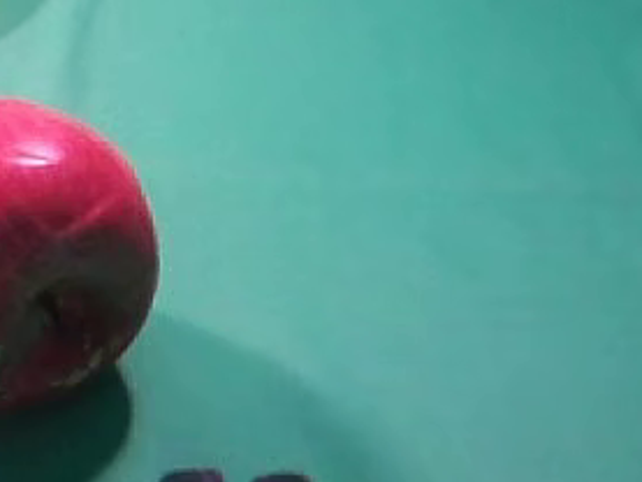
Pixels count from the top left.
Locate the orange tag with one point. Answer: There isn't an orange tag in this view.
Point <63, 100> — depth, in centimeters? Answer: 42.6 centimetres.
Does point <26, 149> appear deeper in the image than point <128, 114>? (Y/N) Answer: N.
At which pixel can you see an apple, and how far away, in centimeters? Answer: <1, 281>, 25.9 centimetres
